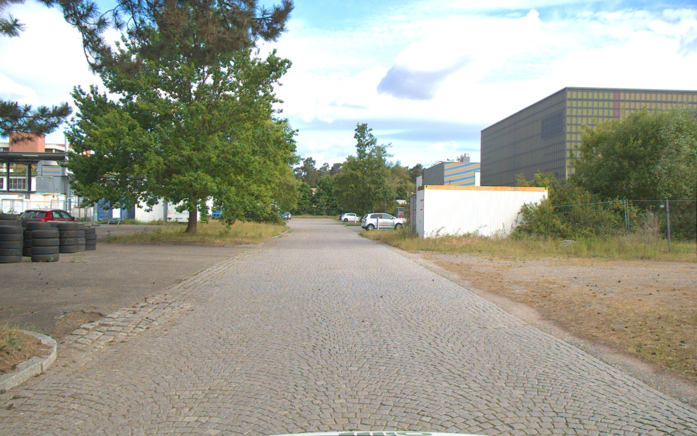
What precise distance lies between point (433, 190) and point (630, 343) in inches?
841

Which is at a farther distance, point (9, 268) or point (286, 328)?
point (9, 268)

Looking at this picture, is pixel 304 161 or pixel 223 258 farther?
pixel 304 161

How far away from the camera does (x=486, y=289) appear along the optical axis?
39.8 feet

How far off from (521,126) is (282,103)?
29388 millimetres

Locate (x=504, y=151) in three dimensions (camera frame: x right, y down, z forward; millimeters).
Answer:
(14751, -5863, 57474)

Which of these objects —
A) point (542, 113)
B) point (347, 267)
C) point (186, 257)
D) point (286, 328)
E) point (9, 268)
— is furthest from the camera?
point (542, 113)

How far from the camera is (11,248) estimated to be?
15592mm

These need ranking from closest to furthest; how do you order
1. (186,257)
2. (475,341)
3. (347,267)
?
(475,341) → (347,267) → (186,257)

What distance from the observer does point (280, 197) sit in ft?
175

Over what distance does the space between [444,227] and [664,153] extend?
10771 millimetres

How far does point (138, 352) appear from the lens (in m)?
6.54

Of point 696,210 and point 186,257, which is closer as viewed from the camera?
point 186,257

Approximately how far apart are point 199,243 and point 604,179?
20.1 meters

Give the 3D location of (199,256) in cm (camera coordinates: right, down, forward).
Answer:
(-540, 140, 2049)

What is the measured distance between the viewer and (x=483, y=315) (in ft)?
29.8

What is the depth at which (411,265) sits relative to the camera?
1757 centimetres

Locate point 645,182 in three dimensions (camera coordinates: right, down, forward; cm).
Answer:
(1365, -142, 2743)

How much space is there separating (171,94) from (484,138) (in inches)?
1703

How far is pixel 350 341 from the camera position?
7.28m

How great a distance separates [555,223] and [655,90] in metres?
21.3

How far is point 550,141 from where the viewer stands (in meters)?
45.9

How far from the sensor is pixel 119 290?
1116 cm
